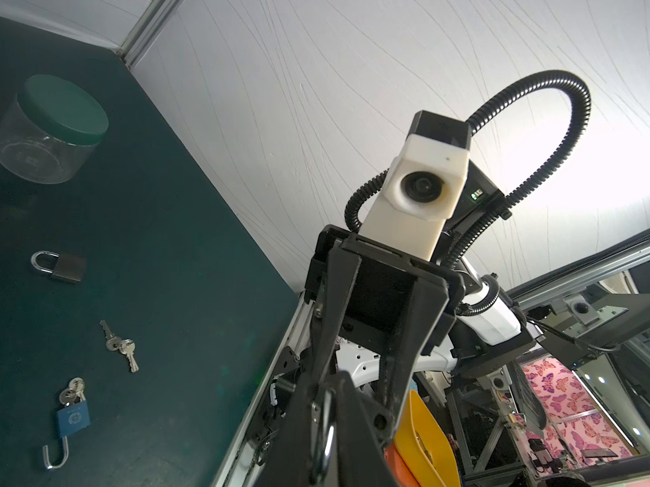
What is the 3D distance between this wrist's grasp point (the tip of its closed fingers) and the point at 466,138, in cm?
12.6

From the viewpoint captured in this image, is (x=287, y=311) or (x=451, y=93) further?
(x=287, y=311)

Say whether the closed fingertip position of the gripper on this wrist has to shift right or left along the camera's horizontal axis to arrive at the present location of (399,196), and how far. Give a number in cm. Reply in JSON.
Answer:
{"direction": "right", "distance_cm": 4.0}

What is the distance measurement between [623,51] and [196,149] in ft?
3.083

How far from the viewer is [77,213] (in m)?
0.386

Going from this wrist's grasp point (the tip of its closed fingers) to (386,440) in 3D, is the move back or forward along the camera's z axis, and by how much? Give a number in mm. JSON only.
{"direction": "forward", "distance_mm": 17}

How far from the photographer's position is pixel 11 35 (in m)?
0.426

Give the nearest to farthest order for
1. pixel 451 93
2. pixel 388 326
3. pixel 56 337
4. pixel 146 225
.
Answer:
pixel 388 326 → pixel 56 337 → pixel 146 225 → pixel 451 93

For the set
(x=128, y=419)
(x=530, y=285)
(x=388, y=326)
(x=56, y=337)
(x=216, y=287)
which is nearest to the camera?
(x=388, y=326)

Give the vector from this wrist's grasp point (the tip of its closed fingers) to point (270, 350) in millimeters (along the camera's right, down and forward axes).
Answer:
(-112, 159, 481)

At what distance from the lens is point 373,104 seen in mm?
612

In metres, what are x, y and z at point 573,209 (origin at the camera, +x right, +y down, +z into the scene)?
(0.552, -0.072, 0.611)

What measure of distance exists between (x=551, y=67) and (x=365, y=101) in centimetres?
36.8

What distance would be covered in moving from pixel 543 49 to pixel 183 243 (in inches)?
30.82

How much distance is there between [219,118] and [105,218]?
1.255ft

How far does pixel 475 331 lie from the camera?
1.436 ft

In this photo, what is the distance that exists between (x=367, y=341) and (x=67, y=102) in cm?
43.2

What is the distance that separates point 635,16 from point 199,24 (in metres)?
0.874

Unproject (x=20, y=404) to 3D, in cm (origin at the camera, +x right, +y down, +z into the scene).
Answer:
(-29.2, 14.5, 26.5)

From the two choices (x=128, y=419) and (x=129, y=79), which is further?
(x=129, y=79)

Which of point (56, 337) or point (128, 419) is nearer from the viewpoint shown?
point (56, 337)

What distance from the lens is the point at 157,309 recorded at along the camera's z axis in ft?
1.370

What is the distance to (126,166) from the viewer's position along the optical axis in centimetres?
49.4

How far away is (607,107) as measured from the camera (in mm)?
539

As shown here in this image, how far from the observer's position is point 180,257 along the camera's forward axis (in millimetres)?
498

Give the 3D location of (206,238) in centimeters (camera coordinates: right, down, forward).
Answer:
(-25.1, -1.1, 57.4)

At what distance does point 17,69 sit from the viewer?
41.0 centimetres
